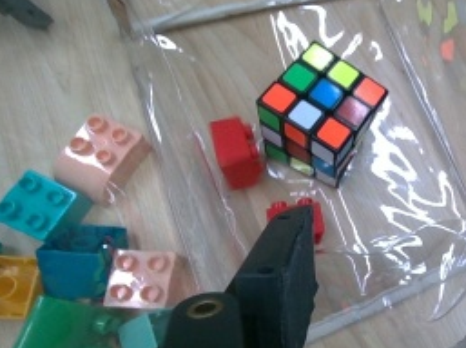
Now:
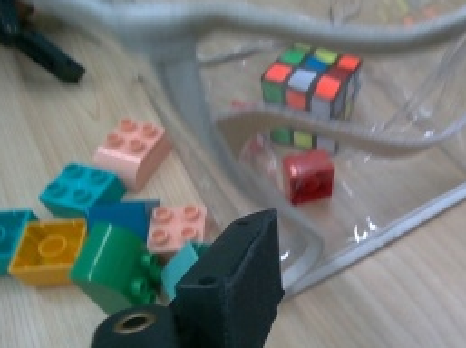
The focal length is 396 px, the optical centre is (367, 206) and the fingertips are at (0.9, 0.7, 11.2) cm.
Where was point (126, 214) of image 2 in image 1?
[78, 267]
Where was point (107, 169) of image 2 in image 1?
[70, 184]
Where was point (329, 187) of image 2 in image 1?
[319, 238]
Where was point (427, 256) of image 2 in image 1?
[405, 334]
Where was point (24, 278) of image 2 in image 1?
out of view
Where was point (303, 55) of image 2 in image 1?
[313, 78]
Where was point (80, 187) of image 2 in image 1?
[36, 210]
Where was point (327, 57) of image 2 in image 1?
[342, 84]
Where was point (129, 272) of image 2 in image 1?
[77, 343]
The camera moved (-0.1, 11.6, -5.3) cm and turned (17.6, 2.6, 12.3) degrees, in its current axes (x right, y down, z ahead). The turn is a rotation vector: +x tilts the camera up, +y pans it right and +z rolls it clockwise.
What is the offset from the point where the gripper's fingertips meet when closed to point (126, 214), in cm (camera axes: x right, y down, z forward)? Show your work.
In image 1: (78, 267)
Lens distortion: small
With the camera's turn undone = (78, 267) rotated by (-17.6, -2.6, -12.3) degrees = (45, 483)
Disparity in y = 483 − 214 = 269 px
Pixels from centre = 483 − 206 = 277 px
Depth = (focal length × move down − pixels from centre × move ahead) ÷ disparity = (396 × 11.6 − 277 × (-5.3)) ÷ 269 = (4593.6 − (-1468.1)) ÷ 269 = 6061.7 ÷ 269 = 22.5 cm
Right of the camera ≈ -13.9 cm
Down from the camera ≈ 0.5 cm
From the fingertips = (right, down, depth) − fingertips = (-13.9, 0.5, 22.5) − (0.9, 0.7, 11.2) = (-14.8, -0.2, 11.3) cm
Between the fingers? no
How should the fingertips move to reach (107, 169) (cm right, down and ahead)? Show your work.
In image 1: (70, 184)
Lens distortion: small
With the camera's turn undone = (70, 184) rotated by (-17.6, -2.6, -12.3) degrees = (38, 382)
Disparity in y = 382 − 169 = 213 px
Pixels from centre = 382 − 206 = 176 px
Depth = (focal length × move down − pixels from centre × move ahead) ÷ disparity = (396 × 11.6 − 176 × (-5.3)) ÷ 213 = (4593.6 − (-932.8)) ÷ 213 = 5526.4 ÷ 213 = 25.9 cm
Right of the camera ≈ -17.2 cm
Down from the camera ≈ -2.5 cm
From the fingertips = (right, down, depth) − fingertips = (-17.2, -2.5, 25.9) − (0.9, 0.7, 11.2) = (-18.1, -3.2, 14.7) cm
Between the fingers? no
